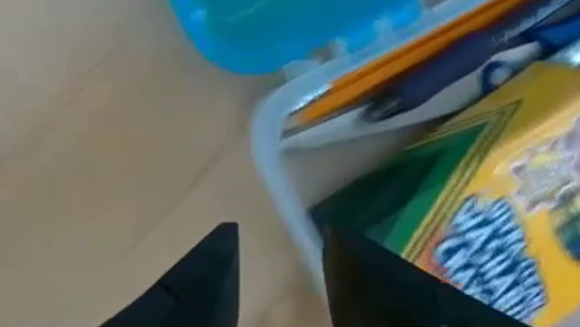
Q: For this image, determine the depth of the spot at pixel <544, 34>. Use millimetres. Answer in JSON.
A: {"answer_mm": 170}
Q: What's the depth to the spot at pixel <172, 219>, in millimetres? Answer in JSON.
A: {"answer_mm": 149}
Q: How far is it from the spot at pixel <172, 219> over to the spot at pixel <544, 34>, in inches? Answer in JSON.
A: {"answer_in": 5.5}
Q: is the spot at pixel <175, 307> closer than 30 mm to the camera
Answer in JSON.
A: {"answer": false}
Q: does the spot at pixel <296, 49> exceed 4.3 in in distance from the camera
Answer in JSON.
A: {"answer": true}
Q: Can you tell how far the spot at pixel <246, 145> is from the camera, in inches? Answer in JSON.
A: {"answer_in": 6.0}
